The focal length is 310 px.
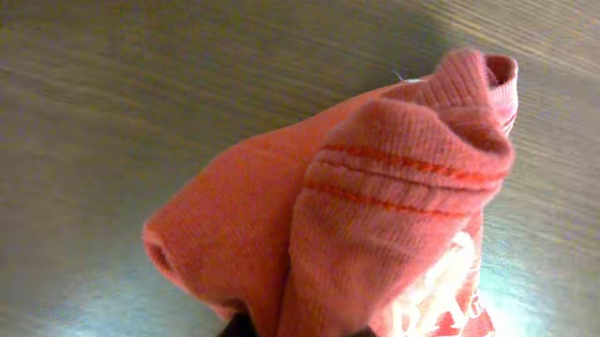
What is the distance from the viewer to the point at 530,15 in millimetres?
181

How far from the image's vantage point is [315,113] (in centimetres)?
18.0

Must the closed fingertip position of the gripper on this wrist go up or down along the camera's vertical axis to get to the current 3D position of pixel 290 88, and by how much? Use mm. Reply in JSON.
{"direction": "up", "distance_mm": 81}

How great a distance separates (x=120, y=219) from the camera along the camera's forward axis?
7.08 inches

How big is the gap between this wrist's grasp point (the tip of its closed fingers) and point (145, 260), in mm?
132

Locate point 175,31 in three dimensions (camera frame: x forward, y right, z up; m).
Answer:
(0.167, -0.069, 0.076)

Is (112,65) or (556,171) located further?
(556,171)

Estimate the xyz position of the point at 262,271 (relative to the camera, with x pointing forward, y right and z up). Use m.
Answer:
(0.091, -0.012, -0.030)

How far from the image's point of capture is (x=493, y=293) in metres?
0.21

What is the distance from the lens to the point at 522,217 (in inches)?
7.88

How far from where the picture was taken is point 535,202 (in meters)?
0.20

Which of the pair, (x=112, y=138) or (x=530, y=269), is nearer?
(x=112, y=138)

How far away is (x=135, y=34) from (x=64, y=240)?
0.418ft

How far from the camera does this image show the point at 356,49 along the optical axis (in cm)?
17.6

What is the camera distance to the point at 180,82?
172 mm

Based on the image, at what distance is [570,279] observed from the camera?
0.21m

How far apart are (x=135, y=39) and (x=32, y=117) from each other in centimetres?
7.3

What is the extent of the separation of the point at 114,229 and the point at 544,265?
281mm

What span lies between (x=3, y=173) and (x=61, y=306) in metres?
0.09

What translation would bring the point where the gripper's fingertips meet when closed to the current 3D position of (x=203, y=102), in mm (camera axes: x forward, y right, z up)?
(79, -55, 72)

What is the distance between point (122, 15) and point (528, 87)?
242 millimetres

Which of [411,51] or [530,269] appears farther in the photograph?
[530,269]

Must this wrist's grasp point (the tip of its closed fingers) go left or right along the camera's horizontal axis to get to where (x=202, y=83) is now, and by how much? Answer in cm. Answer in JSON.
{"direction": "left", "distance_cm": 5.5}

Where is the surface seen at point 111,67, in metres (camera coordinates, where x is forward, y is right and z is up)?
(0.167, -0.106, 0.056)

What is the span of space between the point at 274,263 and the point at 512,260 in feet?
0.63
